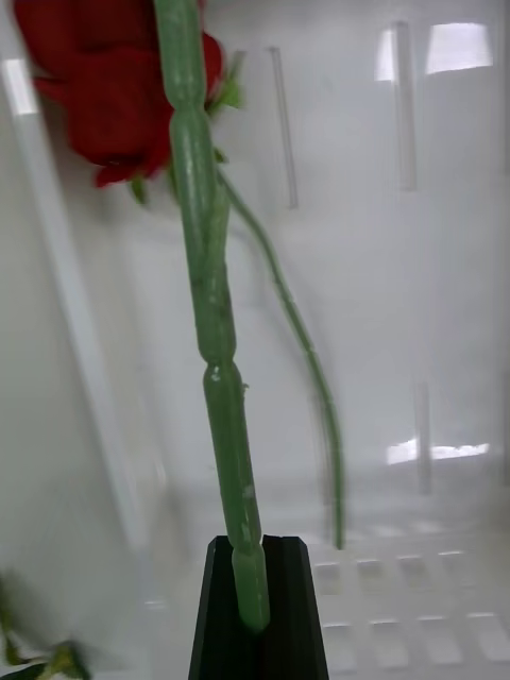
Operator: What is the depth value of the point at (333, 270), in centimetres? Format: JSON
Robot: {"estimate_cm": 22.9}
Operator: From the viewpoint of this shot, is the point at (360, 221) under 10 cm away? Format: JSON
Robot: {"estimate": false}
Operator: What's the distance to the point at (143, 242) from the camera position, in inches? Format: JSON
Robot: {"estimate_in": 9.1}
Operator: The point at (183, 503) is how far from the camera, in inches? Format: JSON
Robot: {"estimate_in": 10.7}
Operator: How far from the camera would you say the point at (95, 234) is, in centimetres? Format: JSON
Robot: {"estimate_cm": 22.9}
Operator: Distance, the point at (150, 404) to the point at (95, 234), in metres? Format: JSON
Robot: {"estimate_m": 0.104}
